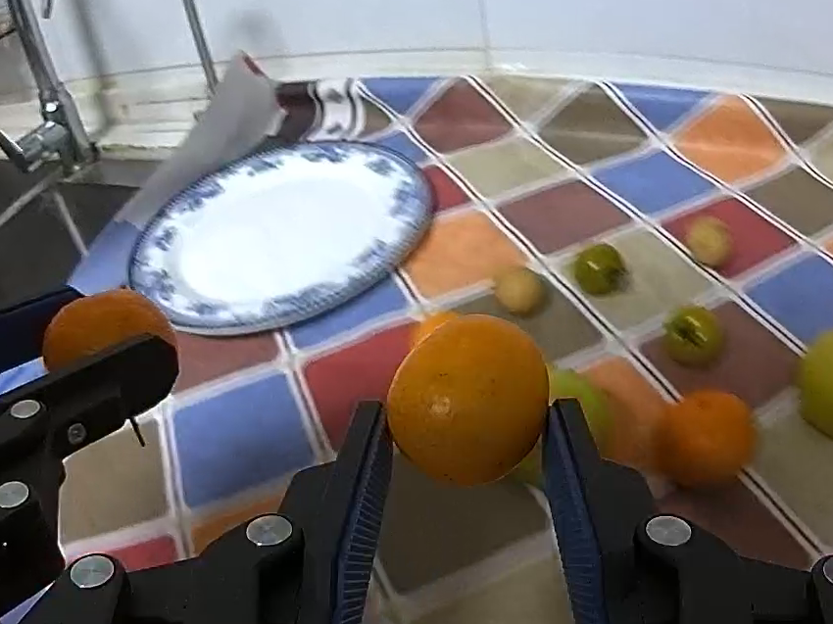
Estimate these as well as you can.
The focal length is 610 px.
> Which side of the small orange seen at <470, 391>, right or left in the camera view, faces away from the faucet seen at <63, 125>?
Right
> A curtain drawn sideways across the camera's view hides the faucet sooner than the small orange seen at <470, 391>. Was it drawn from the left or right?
Left
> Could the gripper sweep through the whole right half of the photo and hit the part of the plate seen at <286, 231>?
No
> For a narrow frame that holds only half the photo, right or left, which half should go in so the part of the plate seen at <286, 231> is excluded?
Right
